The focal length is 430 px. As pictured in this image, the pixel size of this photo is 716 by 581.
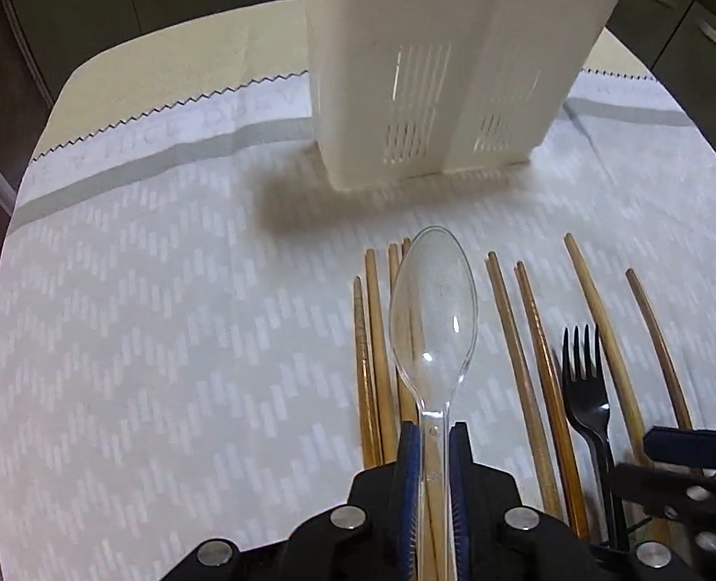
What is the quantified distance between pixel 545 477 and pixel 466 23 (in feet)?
0.67

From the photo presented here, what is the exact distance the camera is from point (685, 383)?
7.39 inches

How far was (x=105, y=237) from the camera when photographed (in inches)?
9.05

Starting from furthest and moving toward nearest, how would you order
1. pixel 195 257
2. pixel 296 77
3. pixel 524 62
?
pixel 296 77
pixel 195 257
pixel 524 62

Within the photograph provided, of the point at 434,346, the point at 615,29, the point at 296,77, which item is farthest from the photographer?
the point at 615,29

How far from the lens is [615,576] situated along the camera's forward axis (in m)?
0.05

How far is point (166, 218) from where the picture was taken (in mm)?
234

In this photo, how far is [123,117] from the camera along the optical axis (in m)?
0.28

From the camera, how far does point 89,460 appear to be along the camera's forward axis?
17.3 cm

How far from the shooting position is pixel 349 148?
8.19 inches

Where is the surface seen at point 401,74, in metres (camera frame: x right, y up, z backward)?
(0.016, 0.095, -0.171)

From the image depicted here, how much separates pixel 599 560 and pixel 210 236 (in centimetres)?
22.6

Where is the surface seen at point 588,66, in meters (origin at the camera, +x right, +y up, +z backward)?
(0.208, 0.224, -0.325)

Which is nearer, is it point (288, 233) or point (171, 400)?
point (171, 400)

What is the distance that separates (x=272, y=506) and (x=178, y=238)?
151 millimetres

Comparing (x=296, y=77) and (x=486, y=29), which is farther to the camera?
(x=296, y=77)

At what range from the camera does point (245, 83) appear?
29.1 centimetres

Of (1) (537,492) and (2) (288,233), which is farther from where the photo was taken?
(2) (288,233)

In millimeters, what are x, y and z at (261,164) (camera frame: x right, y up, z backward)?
(-61, 77, -250)

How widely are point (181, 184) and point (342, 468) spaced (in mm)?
191

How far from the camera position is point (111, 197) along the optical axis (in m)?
0.24

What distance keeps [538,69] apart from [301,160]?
14.5 cm

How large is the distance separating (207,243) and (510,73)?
0.588 ft
